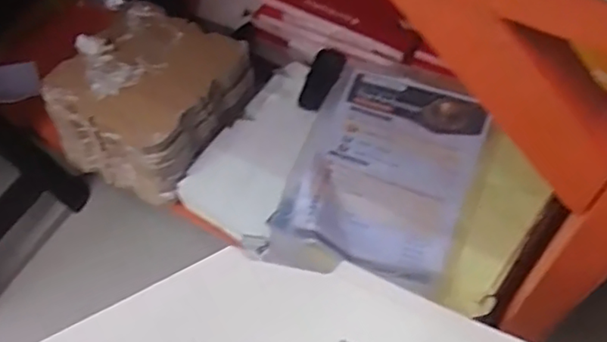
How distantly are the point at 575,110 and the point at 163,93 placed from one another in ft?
2.40

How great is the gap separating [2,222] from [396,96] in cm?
69.7

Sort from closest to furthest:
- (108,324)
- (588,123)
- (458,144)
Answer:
1. (588,123)
2. (108,324)
3. (458,144)

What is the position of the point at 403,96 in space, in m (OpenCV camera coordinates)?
(0.144, -0.107, 0.857)

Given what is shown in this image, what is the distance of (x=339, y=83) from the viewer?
881mm

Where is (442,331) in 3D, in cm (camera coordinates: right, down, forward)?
(9.4, 10.8, 40.2)

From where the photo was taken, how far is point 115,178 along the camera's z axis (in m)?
0.98

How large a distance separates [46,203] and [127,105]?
0.34 m

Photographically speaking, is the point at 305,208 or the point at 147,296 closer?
the point at 147,296

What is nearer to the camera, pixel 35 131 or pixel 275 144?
pixel 275 144

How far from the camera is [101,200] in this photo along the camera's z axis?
1.21 m

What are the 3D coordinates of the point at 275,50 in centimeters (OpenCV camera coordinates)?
(-5.0, -22.0, 108.2)

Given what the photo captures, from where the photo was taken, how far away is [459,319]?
1.337 ft

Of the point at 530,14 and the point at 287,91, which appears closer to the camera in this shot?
the point at 530,14

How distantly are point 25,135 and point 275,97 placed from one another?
1.588 feet

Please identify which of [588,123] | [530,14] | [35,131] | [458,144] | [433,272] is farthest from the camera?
[35,131]

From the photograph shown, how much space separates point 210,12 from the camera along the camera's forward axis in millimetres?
1149

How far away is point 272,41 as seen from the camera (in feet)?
3.50

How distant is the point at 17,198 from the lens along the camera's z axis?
1.02 meters

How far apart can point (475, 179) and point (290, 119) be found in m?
0.33

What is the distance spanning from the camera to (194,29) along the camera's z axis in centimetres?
97.8

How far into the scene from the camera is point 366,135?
833 mm

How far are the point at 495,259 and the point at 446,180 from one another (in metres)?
0.12
